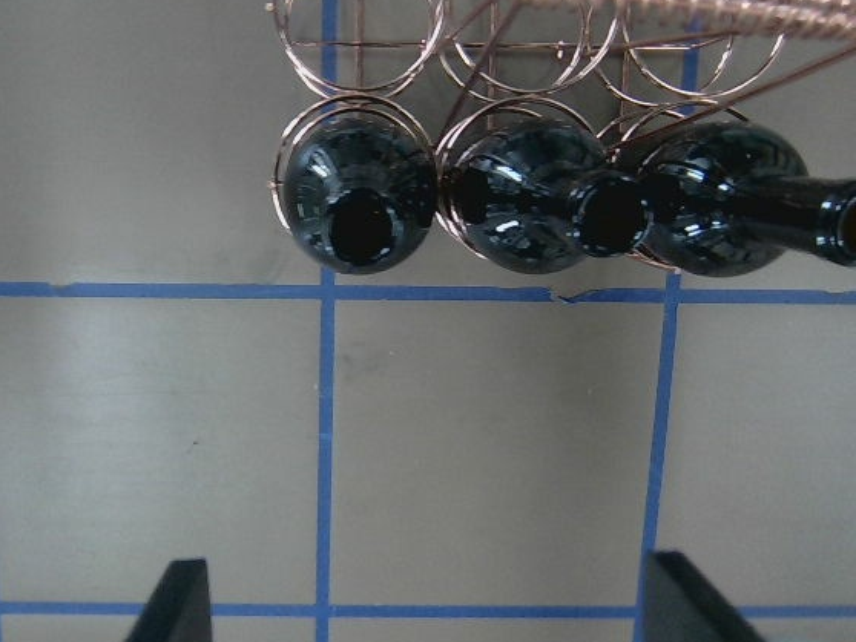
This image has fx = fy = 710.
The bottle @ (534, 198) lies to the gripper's right.
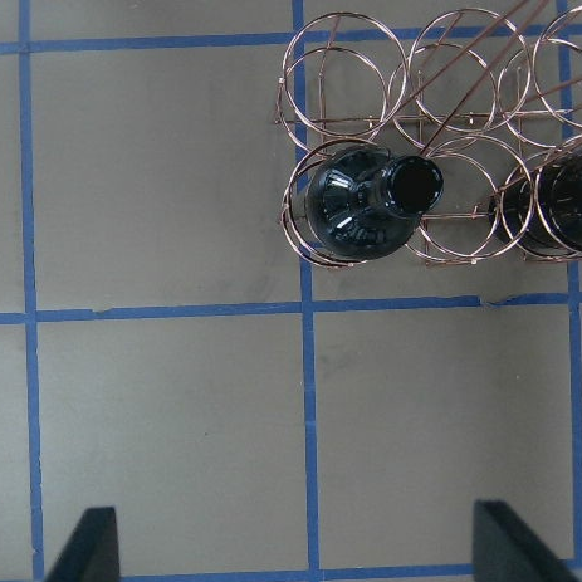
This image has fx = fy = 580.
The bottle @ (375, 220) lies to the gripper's right.
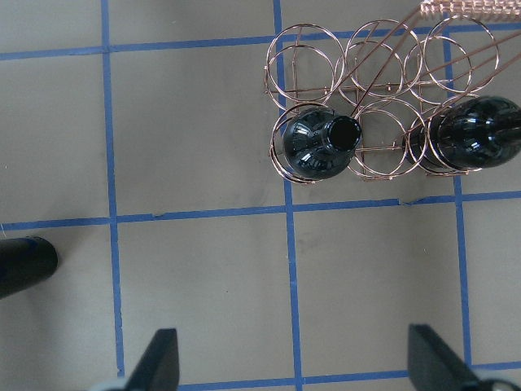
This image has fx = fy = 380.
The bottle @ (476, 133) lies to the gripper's right.
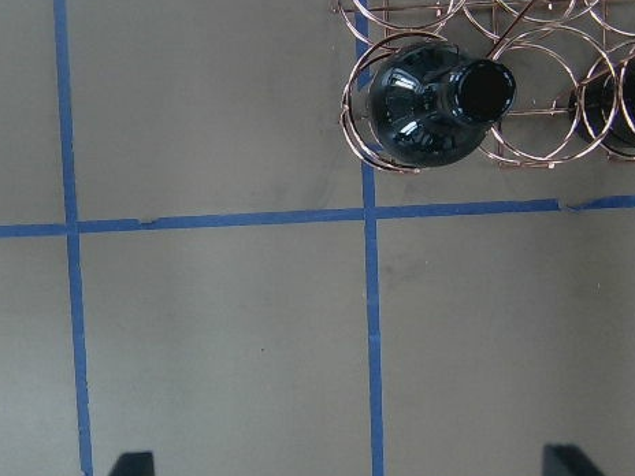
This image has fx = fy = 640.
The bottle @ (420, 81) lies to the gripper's right.
